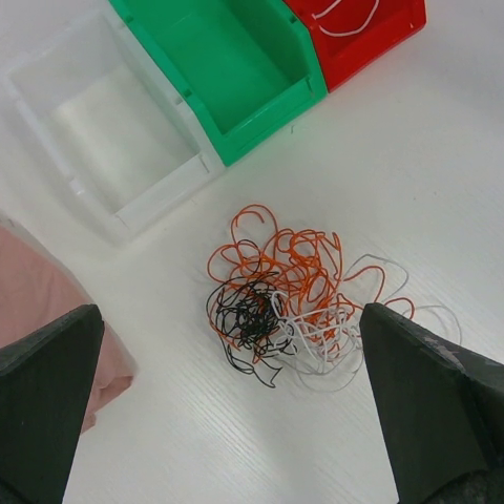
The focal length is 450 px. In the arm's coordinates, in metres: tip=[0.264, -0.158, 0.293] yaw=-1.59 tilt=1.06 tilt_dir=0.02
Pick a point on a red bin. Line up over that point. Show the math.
Red bin: pixel (357, 30)
Where the gripper would land: (255, 324)
Offset right in the image: about 0.106 m
Offset up in the image: about 0.291 m
Image right, in the arm's axes = (cos(yaw), sin(yaw)) = (cos(-1.59), sin(-1.59)) = (-0.019, -1.000)
Image up, in the arm's axes = (-sin(yaw), cos(yaw)) = (1.000, -0.019)
Move = offset right * image right + offset up * image up = 0.106 * (-0.019, -1.000) + 0.291 * (1.000, -0.019) = (0.289, -0.112) m
New position = tip + move = (0.264, -0.158) + (0.289, -0.112) = (0.553, -0.270) m
Length of the move = sqrt(0.289^2 + (-0.112)^2) = 0.310 m
Already lined up (within 0.02 m)? 0.310 >= 0.02, so no
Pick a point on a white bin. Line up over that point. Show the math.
White bin: pixel (106, 112)
Where the gripper would land: (255, 324)
Offset right in the image: about -0.150 m
Offset up in the image: about 0.216 m
Image right, in the arm's axes = (cos(yaw), sin(yaw)) = (cos(-1.59), sin(-1.59)) = (-0.019, -1.000)
Image up, in the arm's axes = (-sin(yaw), cos(yaw)) = (1.000, -0.019)
Move = offset right * image right + offset up * image up = -0.150 * (-0.019, -1.000) + 0.216 * (1.000, -0.019) = (0.219, 0.146) m
New position = tip + move = (0.264, -0.158) + (0.219, 0.146) = (0.483, -0.012) m
Length of the move = sqrt(0.219^2 + 0.146^2) = 0.263 m
Already lined up (within 0.02 m)? 0.263 >= 0.02, so no
